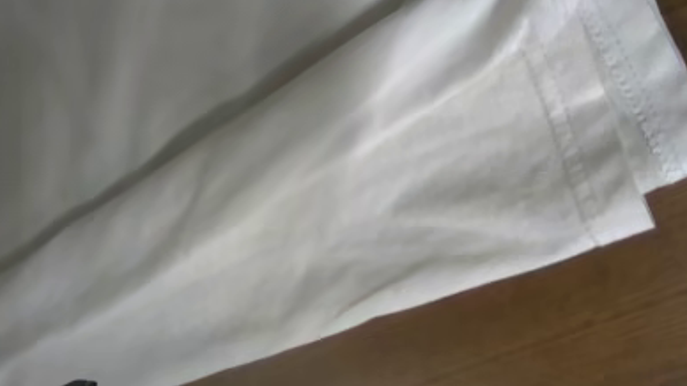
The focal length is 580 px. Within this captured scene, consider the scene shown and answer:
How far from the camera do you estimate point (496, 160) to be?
0.706 feet

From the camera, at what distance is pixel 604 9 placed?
0.618 ft

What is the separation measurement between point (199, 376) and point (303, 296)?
0.084 m

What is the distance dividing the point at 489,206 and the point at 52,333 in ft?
0.865

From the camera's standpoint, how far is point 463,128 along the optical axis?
0.216 metres

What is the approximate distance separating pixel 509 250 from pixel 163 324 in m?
0.183

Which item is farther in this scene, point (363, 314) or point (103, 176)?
point (103, 176)

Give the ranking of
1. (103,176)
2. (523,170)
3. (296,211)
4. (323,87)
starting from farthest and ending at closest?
(103,176)
(296,211)
(323,87)
(523,170)

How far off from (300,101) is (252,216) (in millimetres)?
59

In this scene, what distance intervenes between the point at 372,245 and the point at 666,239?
11.3cm

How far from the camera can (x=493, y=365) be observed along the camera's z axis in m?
0.239

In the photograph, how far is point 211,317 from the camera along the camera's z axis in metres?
0.289

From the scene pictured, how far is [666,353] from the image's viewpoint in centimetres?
21.0

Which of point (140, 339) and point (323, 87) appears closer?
point (323, 87)

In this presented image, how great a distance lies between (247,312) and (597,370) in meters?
0.159

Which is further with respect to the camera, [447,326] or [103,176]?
[103,176]

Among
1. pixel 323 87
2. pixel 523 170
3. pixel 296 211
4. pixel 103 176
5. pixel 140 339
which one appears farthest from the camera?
pixel 140 339

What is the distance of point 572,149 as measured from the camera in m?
0.204

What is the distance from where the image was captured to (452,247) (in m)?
0.231

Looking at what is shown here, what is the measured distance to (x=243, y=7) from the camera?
9.36 inches

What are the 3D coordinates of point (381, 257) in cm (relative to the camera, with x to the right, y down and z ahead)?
(1.7, 2.8, 24.4)

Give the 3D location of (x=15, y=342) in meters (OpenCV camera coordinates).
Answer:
(-0.197, 0.090, 0.352)

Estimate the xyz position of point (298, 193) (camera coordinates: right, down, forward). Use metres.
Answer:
(-0.019, 0.000, 0.251)
